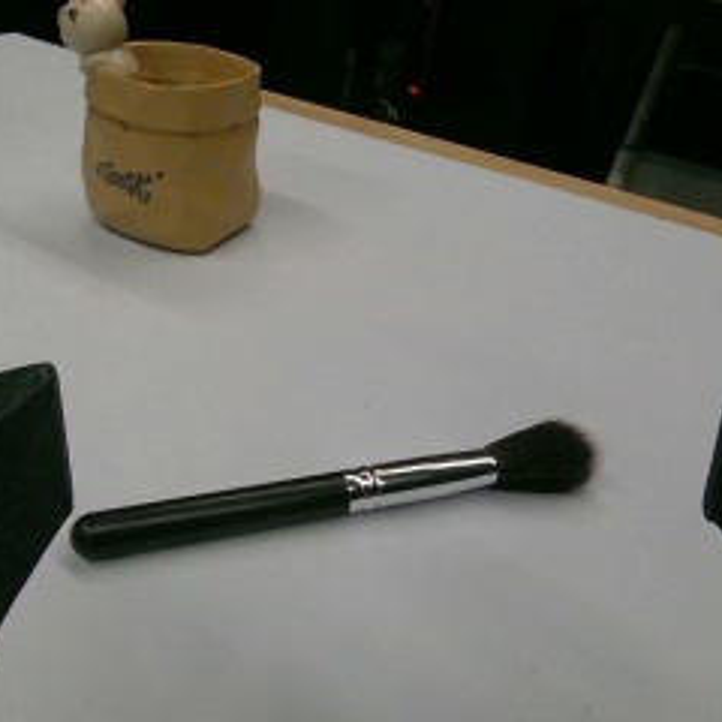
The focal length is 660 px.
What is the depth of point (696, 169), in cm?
149.8
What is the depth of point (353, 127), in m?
0.551
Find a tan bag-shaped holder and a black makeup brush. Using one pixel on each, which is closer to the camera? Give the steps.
Tan bag-shaped holder: at (169, 121), depth ≈ 27.0 cm
Black makeup brush: at (536, 458), depth ≈ 19.4 cm
Compare the depths: 19.4 < 27.0
Answer: black makeup brush
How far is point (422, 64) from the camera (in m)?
1.967
